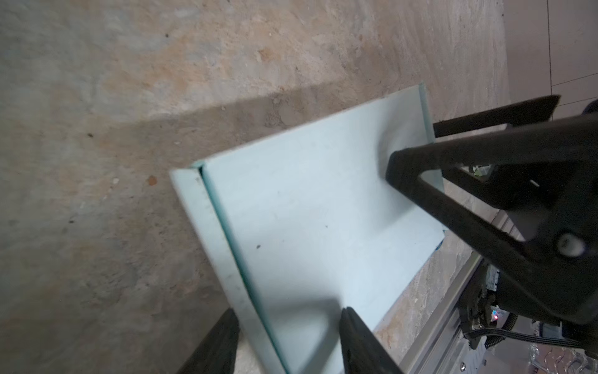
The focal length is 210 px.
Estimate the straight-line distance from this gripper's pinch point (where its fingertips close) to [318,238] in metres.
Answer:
0.039

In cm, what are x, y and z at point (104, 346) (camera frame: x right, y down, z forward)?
(-7.2, 5.4, 8.1)

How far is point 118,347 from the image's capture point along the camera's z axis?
0.084 meters

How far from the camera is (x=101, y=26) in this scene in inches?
3.18

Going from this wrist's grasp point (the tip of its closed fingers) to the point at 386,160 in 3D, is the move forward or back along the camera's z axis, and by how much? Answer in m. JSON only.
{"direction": "forward", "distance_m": 0.018}

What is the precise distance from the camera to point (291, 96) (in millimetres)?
129

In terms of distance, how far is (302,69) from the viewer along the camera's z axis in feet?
0.438

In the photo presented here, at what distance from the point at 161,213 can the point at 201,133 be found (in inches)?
1.52

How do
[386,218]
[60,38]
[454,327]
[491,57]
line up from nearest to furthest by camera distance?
[60,38]
[386,218]
[454,327]
[491,57]

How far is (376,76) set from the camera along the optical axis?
0.579 ft

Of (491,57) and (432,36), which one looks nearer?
(432,36)

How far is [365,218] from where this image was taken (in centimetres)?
10.2

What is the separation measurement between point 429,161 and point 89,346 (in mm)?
154

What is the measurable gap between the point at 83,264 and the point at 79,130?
4.7 centimetres

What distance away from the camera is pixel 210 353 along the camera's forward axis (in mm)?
67

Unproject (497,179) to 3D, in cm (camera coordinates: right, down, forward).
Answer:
(14.1, -1.2, 14.1)

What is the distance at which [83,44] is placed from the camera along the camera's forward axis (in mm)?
78

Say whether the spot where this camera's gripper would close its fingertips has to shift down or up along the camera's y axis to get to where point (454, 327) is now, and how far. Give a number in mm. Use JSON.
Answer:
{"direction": "down", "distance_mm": 99}

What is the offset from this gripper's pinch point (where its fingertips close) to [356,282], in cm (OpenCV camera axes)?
(3.3, -1.4, 0.6)

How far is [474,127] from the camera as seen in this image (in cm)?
13.9

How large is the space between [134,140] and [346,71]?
0.143m

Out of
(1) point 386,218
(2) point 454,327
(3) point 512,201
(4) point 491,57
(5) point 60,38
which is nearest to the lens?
(5) point 60,38

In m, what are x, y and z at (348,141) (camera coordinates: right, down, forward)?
(0.027, -0.025, 0.096)

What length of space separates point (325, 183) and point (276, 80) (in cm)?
7.3

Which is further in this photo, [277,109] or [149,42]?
[277,109]

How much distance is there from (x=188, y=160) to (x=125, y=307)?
6.3cm

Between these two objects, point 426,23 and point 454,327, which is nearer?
point 426,23
